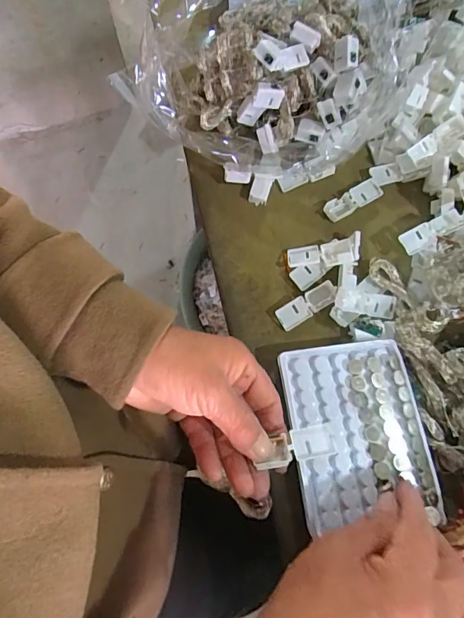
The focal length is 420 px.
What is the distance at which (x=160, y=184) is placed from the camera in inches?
45.84

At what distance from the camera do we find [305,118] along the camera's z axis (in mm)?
386

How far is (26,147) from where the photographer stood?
1.16 metres

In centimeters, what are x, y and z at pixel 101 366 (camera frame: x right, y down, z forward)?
(-8.2, 3.4, 26.6)

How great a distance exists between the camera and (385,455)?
0.33 metres

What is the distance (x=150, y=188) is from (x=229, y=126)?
0.82 m

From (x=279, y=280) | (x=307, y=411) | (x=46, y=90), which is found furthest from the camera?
(x=46, y=90)

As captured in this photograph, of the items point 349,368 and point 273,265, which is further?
point 273,265

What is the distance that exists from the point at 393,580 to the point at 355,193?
0.946 feet

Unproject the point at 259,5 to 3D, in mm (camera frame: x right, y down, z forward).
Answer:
(26, -286, 365)

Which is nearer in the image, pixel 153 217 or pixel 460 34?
pixel 460 34

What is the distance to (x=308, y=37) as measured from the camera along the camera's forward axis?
35.4 centimetres

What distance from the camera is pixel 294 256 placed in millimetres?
379

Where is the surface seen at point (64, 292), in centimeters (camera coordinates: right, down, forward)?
(-10.4, -1.2, 25.5)

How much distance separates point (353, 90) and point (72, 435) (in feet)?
1.15

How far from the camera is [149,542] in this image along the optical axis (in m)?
0.36

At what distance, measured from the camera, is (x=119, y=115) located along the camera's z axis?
1180 millimetres

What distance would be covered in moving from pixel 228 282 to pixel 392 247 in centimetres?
15.3

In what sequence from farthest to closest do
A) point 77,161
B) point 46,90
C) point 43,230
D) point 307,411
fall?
point 77,161
point 46,90
point 307,411
point 43,230

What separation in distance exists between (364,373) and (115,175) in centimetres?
104.4

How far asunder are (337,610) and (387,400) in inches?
5.55

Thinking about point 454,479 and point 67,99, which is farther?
point 67,99

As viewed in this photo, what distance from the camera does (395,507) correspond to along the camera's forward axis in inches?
11.50
